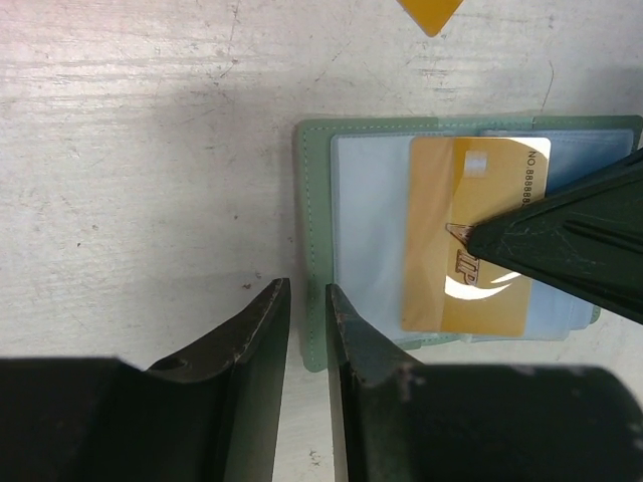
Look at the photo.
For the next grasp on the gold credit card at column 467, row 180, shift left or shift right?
right

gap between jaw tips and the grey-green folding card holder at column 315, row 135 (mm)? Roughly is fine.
58 millimeters

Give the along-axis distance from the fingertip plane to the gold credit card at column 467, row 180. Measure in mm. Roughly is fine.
41 millimeters

